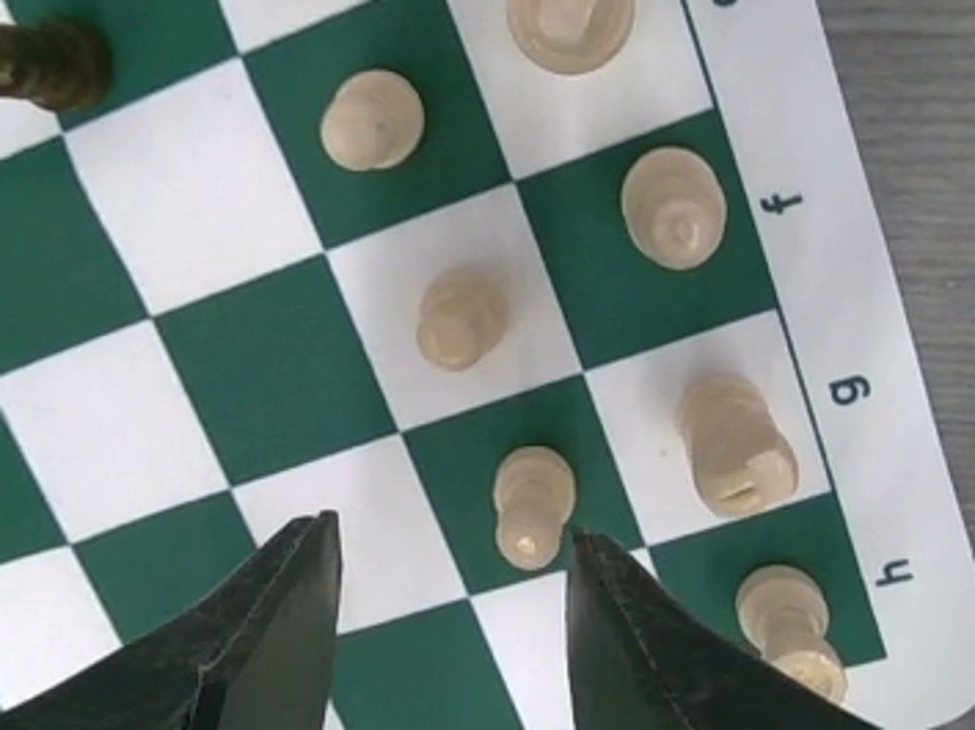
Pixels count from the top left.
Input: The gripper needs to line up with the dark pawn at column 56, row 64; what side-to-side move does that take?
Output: 6.5cm left or so.
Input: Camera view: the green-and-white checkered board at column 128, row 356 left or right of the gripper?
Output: Easy: left.
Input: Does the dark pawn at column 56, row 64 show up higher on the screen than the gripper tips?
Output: Yes.
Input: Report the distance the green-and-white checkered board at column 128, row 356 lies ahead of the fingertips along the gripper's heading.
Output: About 6.1cm along the axis.
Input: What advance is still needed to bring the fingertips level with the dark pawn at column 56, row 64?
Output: 7.5cm along the approach axis.
